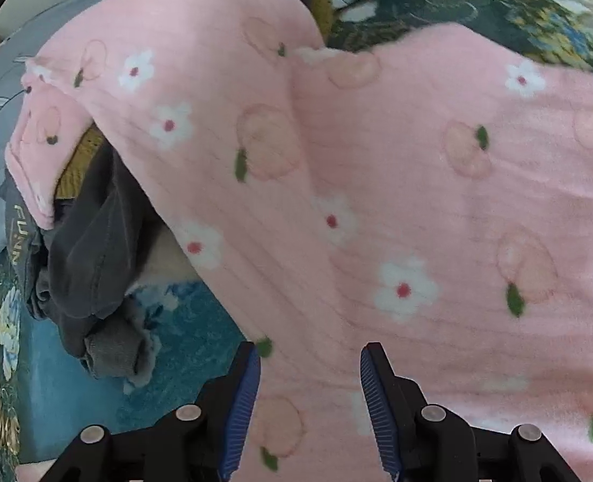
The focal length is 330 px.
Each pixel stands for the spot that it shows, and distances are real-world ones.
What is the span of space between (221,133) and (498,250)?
176 millimetres

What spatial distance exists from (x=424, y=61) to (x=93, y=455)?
266 mm

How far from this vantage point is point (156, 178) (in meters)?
0.20

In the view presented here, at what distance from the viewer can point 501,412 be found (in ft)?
0.43

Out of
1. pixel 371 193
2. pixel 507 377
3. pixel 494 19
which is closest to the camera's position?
pixel 507 377

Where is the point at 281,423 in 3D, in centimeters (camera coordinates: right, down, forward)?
(-1.0, 10.7, 17.4)

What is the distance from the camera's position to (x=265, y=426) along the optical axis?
6.99 inches

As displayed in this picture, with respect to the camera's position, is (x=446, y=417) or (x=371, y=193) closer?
(x=446, y=417)

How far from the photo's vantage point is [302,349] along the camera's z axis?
17.5 centimetres

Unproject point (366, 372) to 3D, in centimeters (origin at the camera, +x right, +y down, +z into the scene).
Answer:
(2.3, 4.4, 10.3)

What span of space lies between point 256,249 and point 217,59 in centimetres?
13.1

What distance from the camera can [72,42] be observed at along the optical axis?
17.5 cm

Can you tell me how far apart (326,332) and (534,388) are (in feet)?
0.40

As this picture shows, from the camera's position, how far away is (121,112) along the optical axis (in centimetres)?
21.0

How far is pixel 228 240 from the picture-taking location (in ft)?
0.61

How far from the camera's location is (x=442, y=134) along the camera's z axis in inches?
7.41

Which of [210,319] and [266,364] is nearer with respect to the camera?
[266,364]

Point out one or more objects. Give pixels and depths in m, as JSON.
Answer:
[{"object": "pink fleece garment", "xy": [462, 218], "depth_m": 0.173}]
